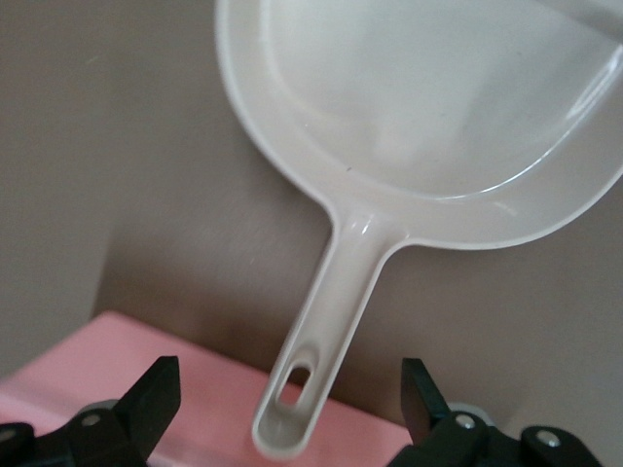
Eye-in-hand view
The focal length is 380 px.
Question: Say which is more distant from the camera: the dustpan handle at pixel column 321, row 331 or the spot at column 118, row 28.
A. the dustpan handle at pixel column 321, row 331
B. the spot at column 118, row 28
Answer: B

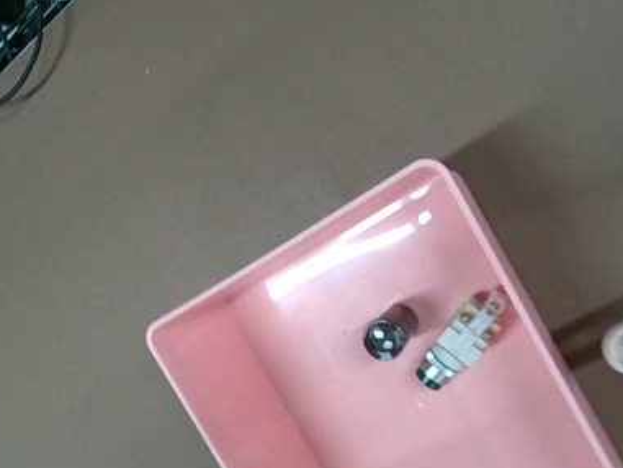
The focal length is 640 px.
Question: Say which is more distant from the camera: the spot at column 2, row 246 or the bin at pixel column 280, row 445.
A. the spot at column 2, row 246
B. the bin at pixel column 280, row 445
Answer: A

